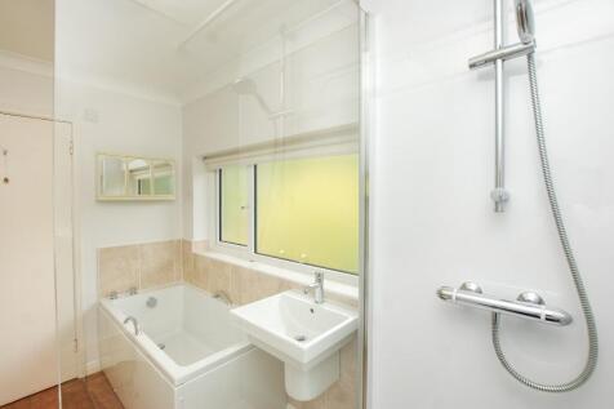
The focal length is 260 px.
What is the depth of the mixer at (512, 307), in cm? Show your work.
Edges: (437, 288), (571, 316)
Physical size ≈ 41.8 cm
Size in the image = √((571 - 437)² + (316 - 288)²) = 137 px
Distance from the camera = focal length · physical size / size in the image = 260 · 41.8 / 137 = 79.3 cm
